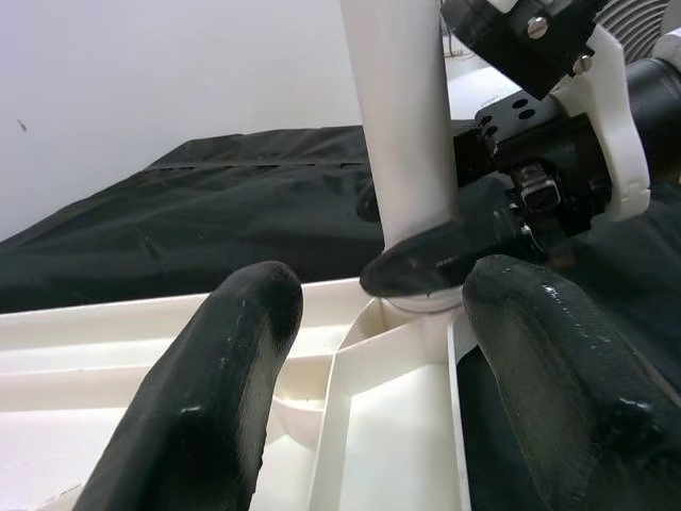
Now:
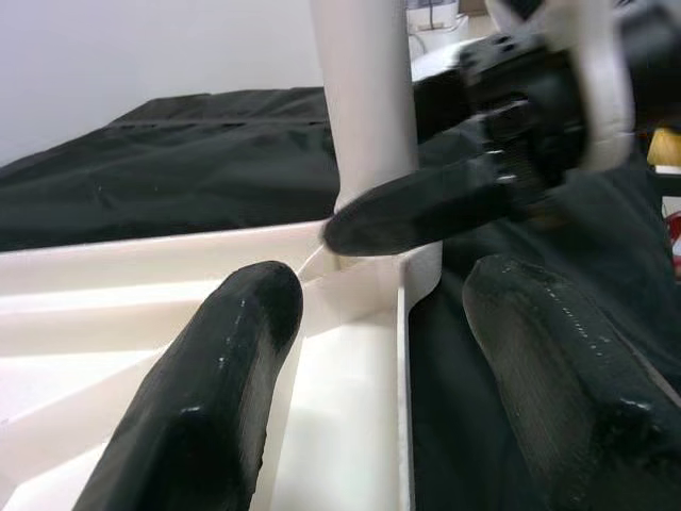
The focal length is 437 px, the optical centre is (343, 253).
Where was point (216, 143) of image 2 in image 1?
[254, 188]
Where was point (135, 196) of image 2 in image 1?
[181, 245]
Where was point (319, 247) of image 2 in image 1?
[367, 304]
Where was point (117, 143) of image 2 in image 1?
[159, 188]
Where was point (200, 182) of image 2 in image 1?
[242, 230]
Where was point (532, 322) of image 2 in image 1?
on the gripper
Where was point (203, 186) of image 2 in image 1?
[246, 234]
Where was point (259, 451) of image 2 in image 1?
on the gripper
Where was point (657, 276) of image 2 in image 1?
out of view
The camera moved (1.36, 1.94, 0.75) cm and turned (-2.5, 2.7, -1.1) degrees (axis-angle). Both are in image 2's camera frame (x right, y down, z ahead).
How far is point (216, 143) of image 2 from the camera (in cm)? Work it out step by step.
In image 1: (254, 188)
Lens distortion: small
Corrected for the turn = (254, 188) rotated by (2.5, -2.7, 1.1) degrees = (233, 166)
Disparity in y = 166 - 143 = 23 px
Pixels from centre = 166 - 253 = -87 px
Depth = (focal length * move down - pixels from centre * move ahead) / disparity = (437 * 1.94 - (-87) * 0.75) / 23 = (847.78 - (-65.25)) / 23 = 913.03 / 23 = 39.7 cm
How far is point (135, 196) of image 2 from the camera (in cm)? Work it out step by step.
In image 1: (181, 245)
Lens distortion: small
Corrected for the turn = (181, 245) rotated by (2.5, -2.7, 1.1) degrees = (157, 222)
Disparity in y = 222 - 196 = 26 px
Pixels from centre = 222 - 253 = -31 px
Depth = (focal length * move down - pixels from centre * move ahead) / disparity = (437 * 1.94 - (-31) * 0.75) / 26 = (847.78 - (-23.25)) / 26 = 871.03 / 26 = 33.5 cm
